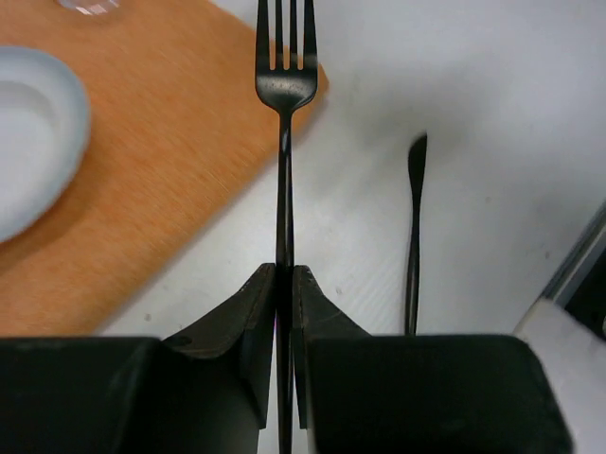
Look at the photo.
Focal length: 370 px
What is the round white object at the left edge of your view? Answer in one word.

Plate

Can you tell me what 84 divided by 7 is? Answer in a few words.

It is 12

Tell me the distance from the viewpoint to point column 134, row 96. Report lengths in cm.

around 34 cm

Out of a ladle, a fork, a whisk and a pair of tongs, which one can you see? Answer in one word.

Fork

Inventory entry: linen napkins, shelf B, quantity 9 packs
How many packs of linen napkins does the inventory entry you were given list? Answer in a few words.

9 packs

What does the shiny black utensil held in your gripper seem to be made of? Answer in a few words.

Black-coated metal

